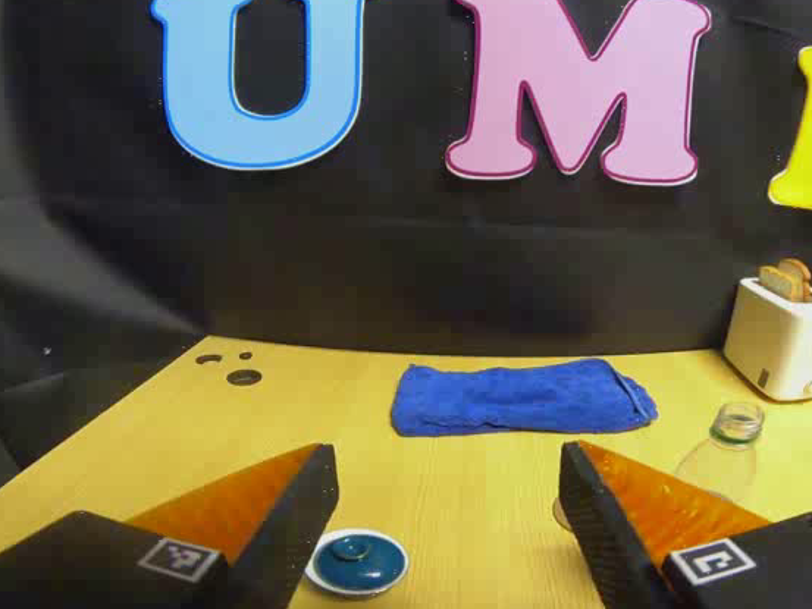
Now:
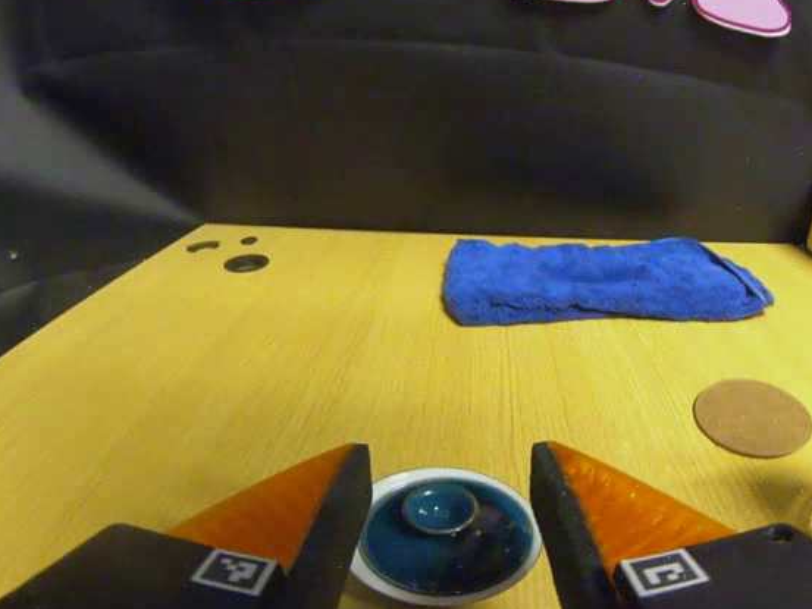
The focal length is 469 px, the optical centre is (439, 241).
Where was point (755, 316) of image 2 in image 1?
[639, 427]
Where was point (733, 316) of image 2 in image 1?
[618, 429]
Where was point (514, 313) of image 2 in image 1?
[440, 429]
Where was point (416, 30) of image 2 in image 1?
[368, 201]
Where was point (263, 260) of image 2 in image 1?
[257, 375]
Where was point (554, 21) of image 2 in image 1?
[479, 194]
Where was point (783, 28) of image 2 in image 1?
[689, 175]
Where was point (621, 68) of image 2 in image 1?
[538, 225]
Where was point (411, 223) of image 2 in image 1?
[377, 344]
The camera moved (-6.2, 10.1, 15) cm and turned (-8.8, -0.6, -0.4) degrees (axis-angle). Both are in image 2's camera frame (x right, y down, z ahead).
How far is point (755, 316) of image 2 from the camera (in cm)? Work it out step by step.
Same point in image 1: (639, 427)
Lens distortion: too large to triangulate
Estimated depth ≈ 40.4 cm
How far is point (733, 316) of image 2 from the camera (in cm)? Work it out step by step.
Same point in image 1: (618, 429)
Lens distortion: too large to triangulate
Estimated depth ≈ 39.5 cm
